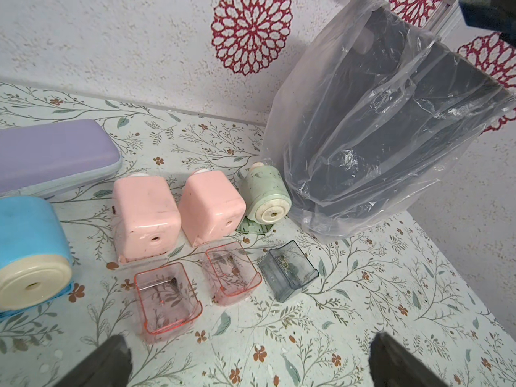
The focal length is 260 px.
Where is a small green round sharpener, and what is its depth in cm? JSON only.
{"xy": [266, 197], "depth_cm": 32.4}
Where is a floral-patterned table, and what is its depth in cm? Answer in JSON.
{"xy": [304, 352], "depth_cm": 29.7}
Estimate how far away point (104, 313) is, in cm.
24.1
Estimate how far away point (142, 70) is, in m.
0.47
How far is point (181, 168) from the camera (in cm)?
40.2
